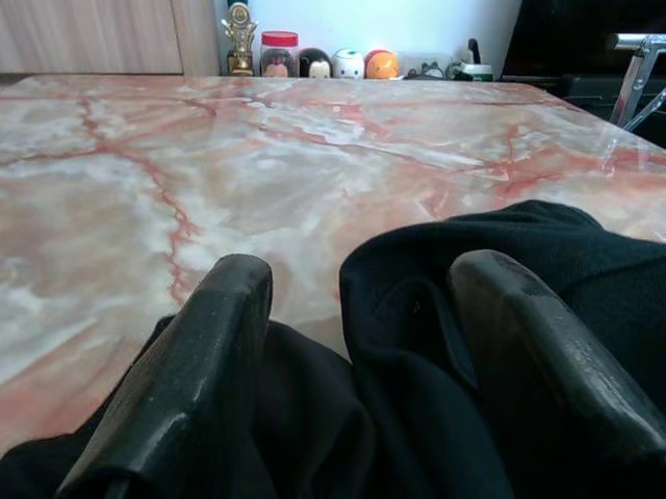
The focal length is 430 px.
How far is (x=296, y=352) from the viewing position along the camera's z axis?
6.97 inches

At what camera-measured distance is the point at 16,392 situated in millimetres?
193

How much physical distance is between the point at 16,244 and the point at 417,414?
0.973ft

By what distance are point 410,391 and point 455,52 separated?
1.38 m

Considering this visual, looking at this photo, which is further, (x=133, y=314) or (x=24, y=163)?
(x=24, y=163)

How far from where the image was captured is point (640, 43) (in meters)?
0.60

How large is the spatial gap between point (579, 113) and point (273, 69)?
77.3 cm

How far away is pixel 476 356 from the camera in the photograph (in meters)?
0.09

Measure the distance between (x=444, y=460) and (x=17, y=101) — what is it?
0.70 m

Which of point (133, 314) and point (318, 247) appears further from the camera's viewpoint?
point (318, 247)

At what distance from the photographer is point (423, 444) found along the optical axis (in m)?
0.13

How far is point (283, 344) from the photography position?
0.18 metres

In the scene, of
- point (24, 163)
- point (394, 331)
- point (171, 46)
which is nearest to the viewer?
point (394, 331)

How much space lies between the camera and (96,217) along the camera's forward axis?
12.80 inches

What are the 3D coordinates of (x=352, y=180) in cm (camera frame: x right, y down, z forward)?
(1.6, -6.4, 39.7)

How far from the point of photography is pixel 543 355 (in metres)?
0.07

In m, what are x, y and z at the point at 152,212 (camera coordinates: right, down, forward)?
(-0.145, -0.028, 0.334)

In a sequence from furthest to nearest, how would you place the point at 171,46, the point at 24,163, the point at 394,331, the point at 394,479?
the point at 171,46
the point at 24,163
the point at 394,331
the point at 394,479

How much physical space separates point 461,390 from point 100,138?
0.47 m

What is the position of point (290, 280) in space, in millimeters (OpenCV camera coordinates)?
(-28, 20, 269)

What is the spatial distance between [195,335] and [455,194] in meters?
0.34

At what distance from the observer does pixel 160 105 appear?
0.58 meters

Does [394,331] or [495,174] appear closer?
[394,331]
